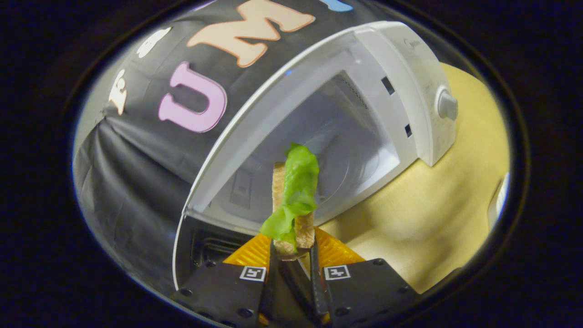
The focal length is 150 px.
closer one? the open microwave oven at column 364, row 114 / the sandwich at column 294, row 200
the sandwich
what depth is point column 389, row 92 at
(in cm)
approximately 10.4 centimetres
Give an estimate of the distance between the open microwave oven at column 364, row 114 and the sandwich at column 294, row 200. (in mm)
approximately 155 millimetres
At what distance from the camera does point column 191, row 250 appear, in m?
approximately 0.120 metres
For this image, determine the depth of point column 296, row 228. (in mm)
approximately 106 millimetres
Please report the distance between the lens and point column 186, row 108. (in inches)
approximately 16.2 inches
